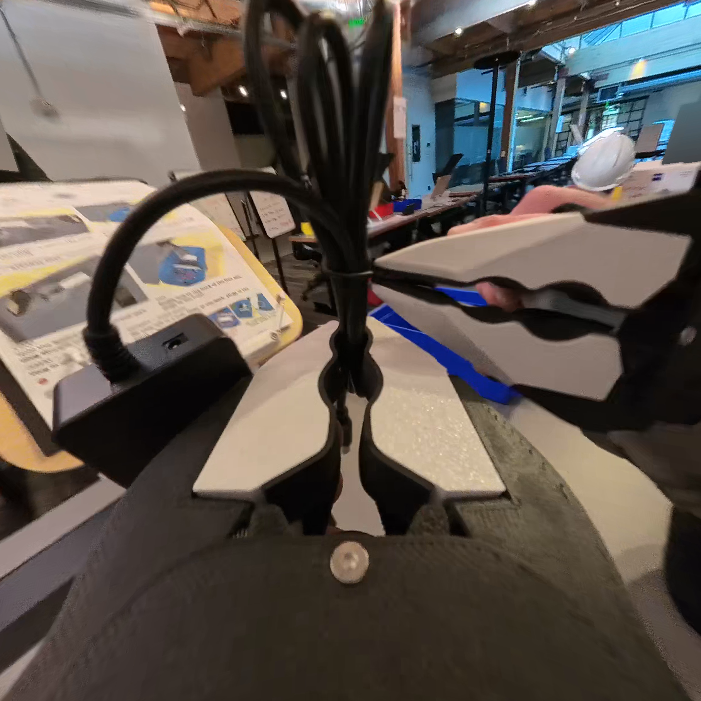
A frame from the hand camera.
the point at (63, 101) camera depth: 3.08 m
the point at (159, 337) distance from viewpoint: 0.09 m
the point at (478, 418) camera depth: 0.08 m
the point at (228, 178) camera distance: 0.07 m
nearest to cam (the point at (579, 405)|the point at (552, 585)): the point at (552, 585)
